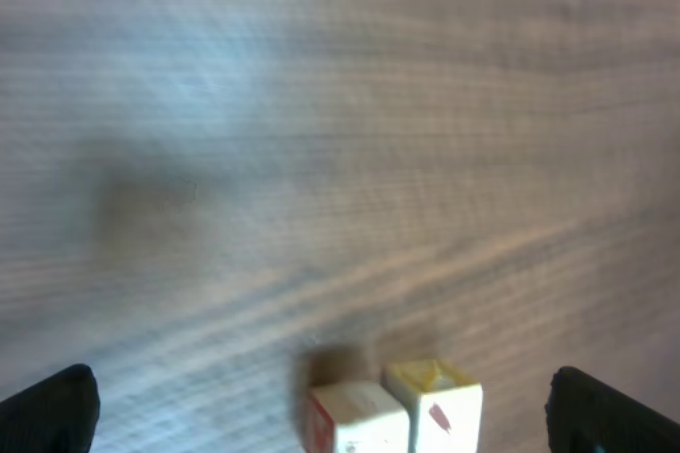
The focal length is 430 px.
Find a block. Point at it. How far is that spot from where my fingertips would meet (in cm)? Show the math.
Where the fingertips would meet: pixel (312, 390), depth ≈ 9.5 cm
Block: pixel (355, 416), depth ≈ 15.8 cm
Forward = object depth − fingertip depth = 15.8 − 9.5 = 6.3 cm
Right of the fingertips ≈ 1.5 cm
Down from the fingertips ≈ 3.2 cm
Straight-line distance = √(forward² + right² + down²) = √(6.3² + 1.5² + 3.2²) = 7.2 cm
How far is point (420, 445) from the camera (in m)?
0.165
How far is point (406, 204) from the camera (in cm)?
18.3
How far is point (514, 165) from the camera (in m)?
0.201
